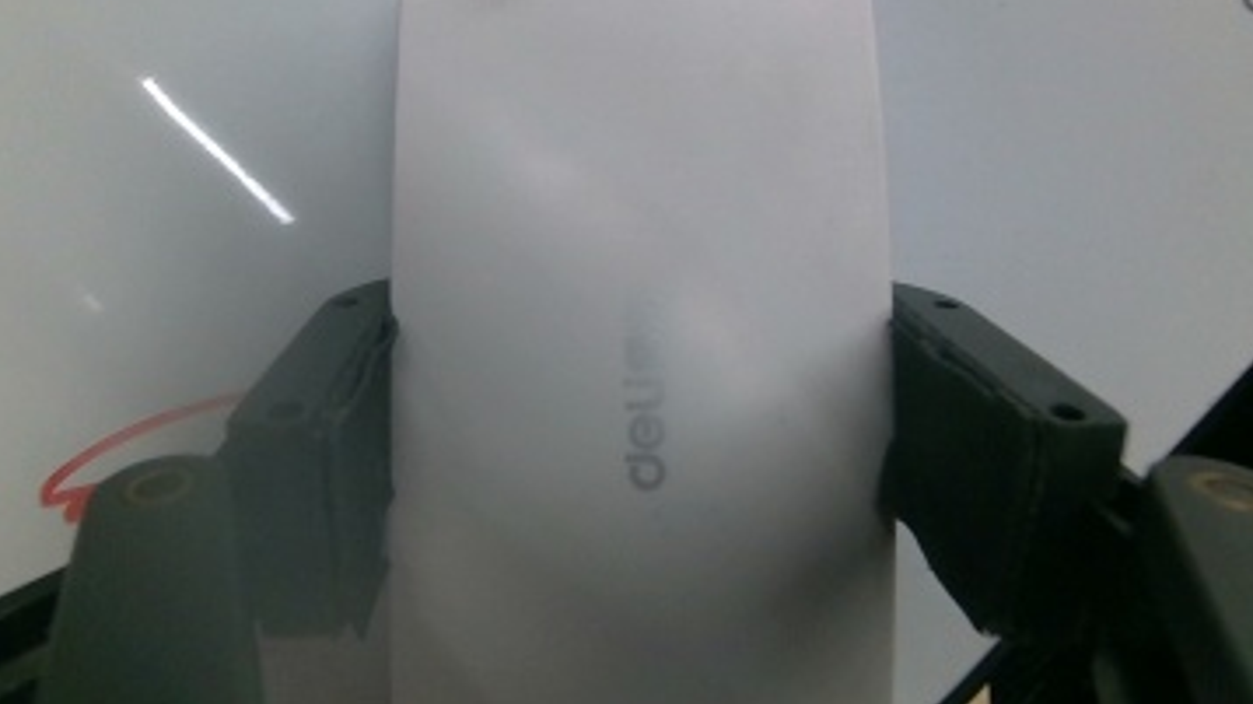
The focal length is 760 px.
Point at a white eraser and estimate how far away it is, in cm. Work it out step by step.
Position in the image: (642, 271)
Opposite edges: (393, 299), (887, 299)
Size in pixels = 887 - 393 = 494 px
Actual size: about 5.9 cm
Distance from the camera = focal length * actual size / size in pixels = 760 * 5.9 / 494 = 9.1 cm
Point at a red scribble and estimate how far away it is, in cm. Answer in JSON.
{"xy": [176, 415], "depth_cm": 12.1}
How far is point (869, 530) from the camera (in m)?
0.088
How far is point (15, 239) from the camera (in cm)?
12.0
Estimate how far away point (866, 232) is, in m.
0.091
